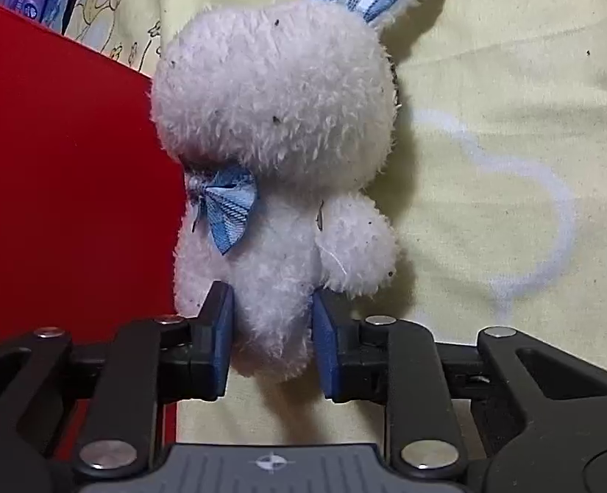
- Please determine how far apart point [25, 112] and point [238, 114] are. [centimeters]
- roughly 8.9 cm
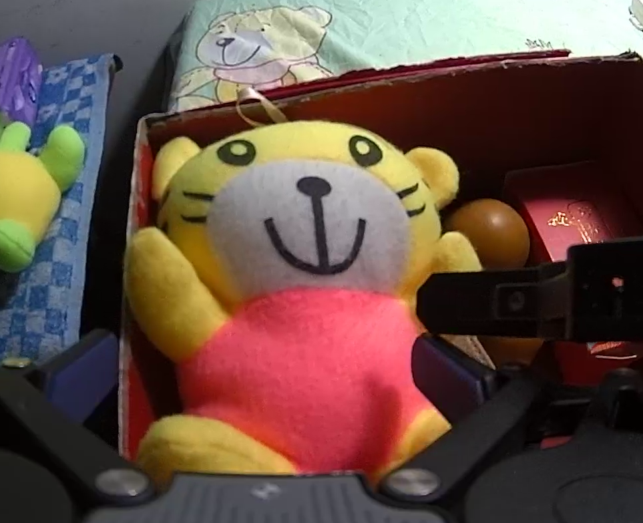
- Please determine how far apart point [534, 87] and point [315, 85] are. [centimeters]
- roughly 12.3 cm
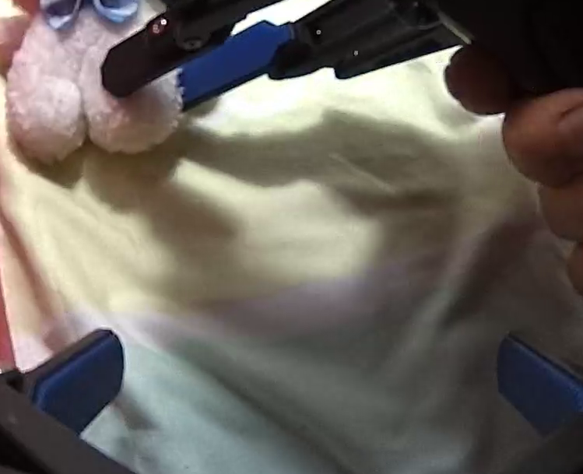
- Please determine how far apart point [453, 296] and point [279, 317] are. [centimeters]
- roughly 6.2 cm
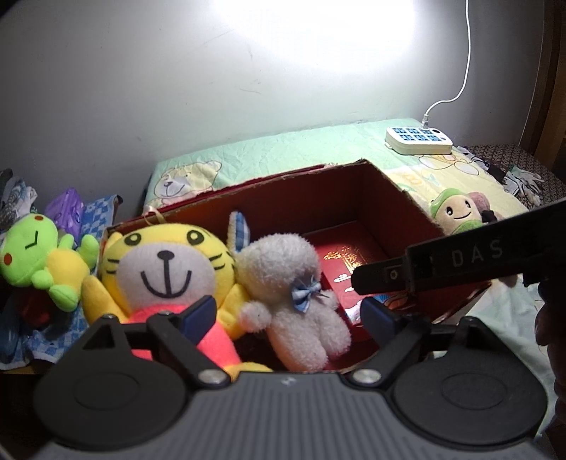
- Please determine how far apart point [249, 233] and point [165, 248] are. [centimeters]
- roughly 9.5 cm
